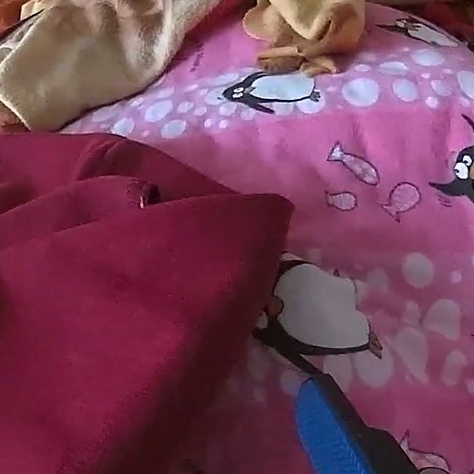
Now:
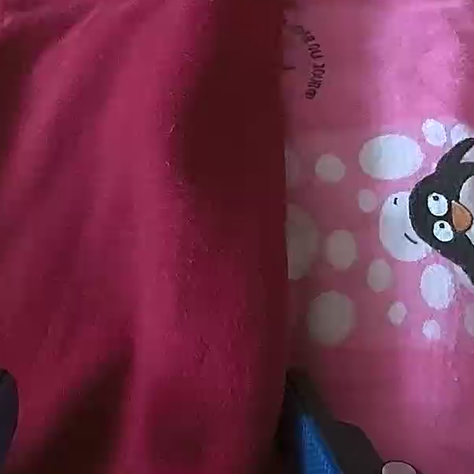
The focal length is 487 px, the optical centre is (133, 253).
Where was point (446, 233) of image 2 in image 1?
out of view
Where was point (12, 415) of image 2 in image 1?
on the gripper
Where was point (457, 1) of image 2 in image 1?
out of view
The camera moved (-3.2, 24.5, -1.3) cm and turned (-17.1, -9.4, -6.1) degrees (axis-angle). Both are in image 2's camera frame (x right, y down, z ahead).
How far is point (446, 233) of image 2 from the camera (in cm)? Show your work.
Match in image 1: out of view, so can't triangulate
Estimated depth: about 11.0 cm
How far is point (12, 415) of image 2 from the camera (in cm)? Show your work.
Match in image 1: it moves with the camera, so can't triangulate
Estimated depth: about 10.9 cm
